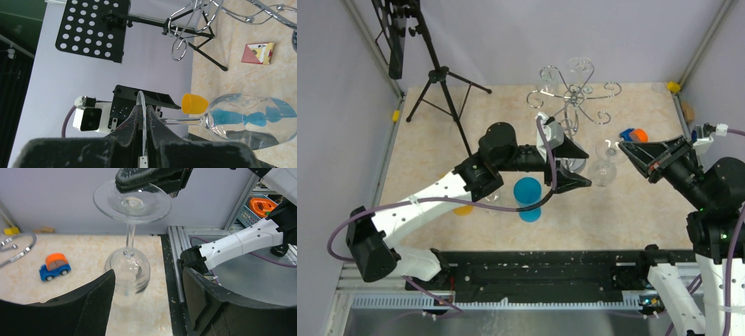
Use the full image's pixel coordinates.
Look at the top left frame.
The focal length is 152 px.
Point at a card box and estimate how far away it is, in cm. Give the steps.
Position in the image: (258, 53)
Opposite edges: (243, 51), (272, 54)
Span in pixels = sqrt((272 - 243)^2 + (54 - 51)^2) = 29 px
Physical span: about 9.4 cm
Depth = focal length * physical span / span in pixels = 152 * 9.4 / 29 = 49.3 cm
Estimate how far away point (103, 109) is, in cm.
29.0
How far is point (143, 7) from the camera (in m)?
0.897
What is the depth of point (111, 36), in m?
0.661
